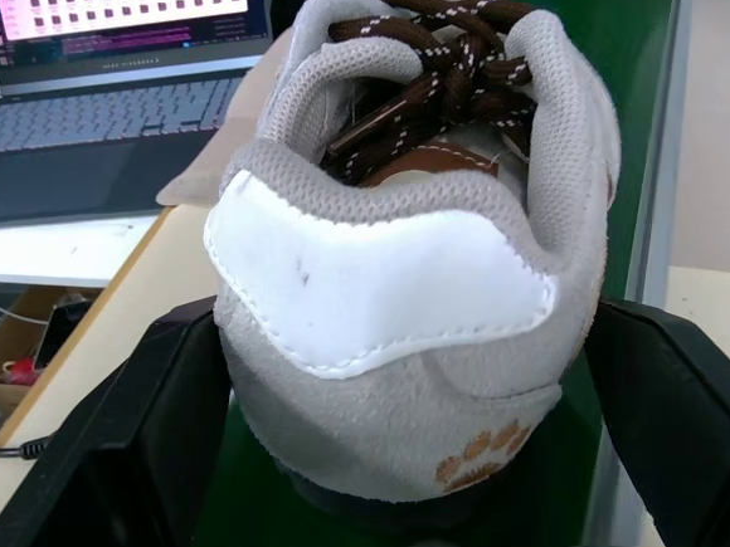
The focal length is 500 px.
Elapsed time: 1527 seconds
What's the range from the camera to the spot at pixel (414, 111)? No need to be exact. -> 89 mm
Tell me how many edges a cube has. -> 12 edges
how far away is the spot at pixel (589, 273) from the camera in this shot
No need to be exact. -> 67 mm
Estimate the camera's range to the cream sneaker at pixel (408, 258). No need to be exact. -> 61 mm
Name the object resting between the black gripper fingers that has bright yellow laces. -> A shoe, but its laces are dark brown.
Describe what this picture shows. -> A light grey shoe with a white heel patch, a brown paw print and dark brown laces sits over a green surface between two black gripper fingers, with an open laptop in the background.
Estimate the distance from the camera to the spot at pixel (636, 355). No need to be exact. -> 78 mm
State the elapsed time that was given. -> 1527 seconds
